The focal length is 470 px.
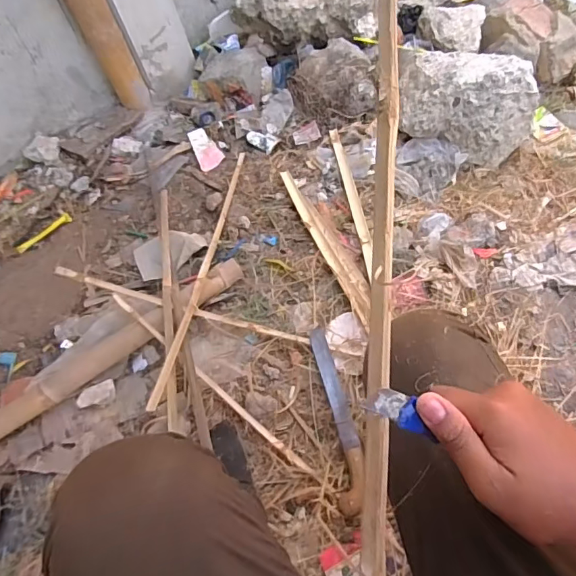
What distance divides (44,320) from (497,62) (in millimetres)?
1148

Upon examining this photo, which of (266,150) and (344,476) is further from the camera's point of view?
(266,150)

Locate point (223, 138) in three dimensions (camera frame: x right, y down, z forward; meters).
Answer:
(-0.176, -0.423, 1.313)

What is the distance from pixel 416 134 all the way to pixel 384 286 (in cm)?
90.0

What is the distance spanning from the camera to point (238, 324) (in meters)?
0.96

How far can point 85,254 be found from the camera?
1.17 m

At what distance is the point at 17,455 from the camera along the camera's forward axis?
2.997ft

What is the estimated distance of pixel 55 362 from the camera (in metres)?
1.00

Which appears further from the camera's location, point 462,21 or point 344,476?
point 462,21

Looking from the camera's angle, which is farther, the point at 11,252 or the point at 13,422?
the point at 11,252

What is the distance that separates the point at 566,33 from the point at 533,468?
1250 millimetres

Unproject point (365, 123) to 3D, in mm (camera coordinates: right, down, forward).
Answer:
(211, -443, 1211)

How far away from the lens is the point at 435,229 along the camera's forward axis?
40.29 inches

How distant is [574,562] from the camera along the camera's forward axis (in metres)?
0.34

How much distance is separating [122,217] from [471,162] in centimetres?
88.3

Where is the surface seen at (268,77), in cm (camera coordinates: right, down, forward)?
(-5.4, -62.7, 135.9)

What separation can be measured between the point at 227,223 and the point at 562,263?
73.8cm

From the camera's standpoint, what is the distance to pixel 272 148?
4.134 ft

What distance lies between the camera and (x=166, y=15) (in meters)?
1.31

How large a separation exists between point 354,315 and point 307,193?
1.237ft

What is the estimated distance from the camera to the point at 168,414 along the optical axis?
2.857ft

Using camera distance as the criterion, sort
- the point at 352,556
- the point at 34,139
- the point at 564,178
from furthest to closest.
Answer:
the point at 34,139 > the point at 564,178 > the point at 352,556

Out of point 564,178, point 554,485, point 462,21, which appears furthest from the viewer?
point 462,21
